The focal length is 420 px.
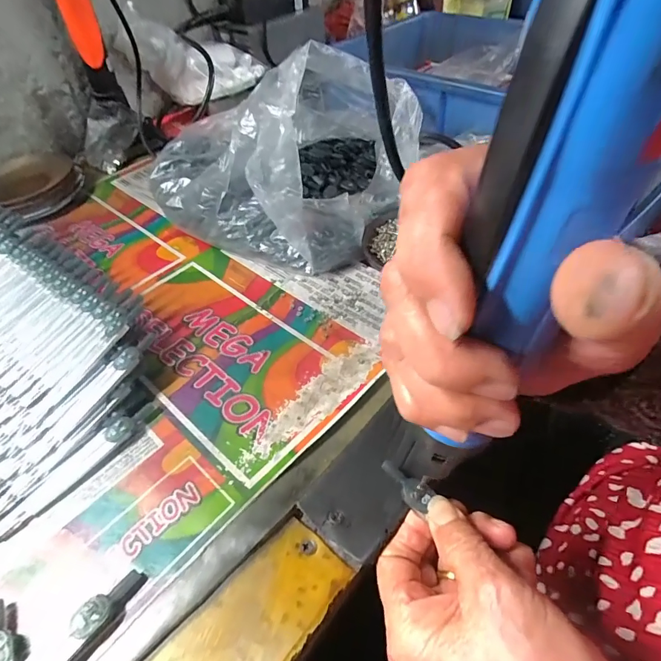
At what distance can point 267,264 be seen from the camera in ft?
1.29

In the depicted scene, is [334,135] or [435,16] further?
[435,16]

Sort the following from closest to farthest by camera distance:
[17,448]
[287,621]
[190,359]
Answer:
[287,621] < [17,448] < [190,359]

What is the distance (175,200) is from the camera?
418 mm

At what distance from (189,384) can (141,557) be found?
0.384 ft

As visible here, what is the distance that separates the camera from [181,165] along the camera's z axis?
45.3cm

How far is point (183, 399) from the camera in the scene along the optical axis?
0.30m

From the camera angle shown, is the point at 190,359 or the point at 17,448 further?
the point at 190,359

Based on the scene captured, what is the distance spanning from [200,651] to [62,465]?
0.462 ft

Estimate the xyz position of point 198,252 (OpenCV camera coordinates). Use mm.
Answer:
(-133, -78, 421)

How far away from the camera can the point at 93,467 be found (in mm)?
264

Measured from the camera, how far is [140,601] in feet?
0.69

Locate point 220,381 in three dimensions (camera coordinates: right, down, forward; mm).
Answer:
(-81, 37, 308)

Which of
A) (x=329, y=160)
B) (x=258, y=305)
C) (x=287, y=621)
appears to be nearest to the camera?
(x=287, y=621)

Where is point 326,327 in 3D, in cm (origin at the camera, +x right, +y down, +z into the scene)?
(-0.3, -0.3, 33.8)

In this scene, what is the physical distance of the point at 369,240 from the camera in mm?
393

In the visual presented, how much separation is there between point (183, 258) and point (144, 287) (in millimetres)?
53

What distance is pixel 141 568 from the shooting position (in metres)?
0.22

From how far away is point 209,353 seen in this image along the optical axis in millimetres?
326

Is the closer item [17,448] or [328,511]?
[328,511]

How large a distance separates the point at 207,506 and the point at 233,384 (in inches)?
3.46

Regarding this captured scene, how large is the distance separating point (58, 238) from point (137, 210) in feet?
0.29

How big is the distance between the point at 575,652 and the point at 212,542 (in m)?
0.17
